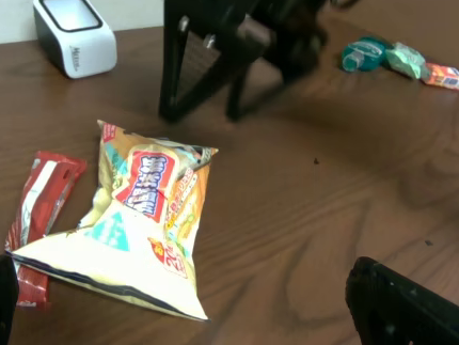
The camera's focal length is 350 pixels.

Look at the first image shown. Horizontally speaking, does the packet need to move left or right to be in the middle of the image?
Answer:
right
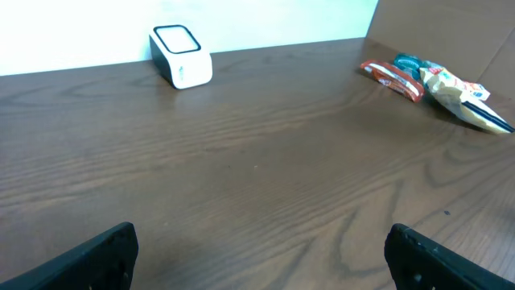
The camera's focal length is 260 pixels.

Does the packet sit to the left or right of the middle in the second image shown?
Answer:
right
